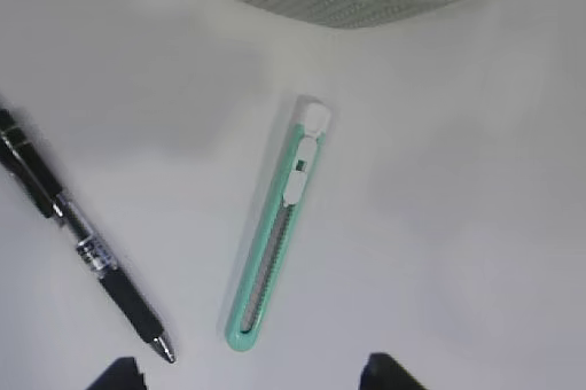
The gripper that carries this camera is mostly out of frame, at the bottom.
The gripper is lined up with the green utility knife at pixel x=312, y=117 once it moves 3.4 centimeters right and 2.0 centimeters up.
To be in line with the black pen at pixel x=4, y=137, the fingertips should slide 10.3 centimeters left.
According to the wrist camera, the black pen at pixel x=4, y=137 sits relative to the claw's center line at 1.8 centimeters up.
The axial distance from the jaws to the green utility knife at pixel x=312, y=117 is 17.7 centimeters.
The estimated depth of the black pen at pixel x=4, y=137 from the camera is 24.4 centimeters.
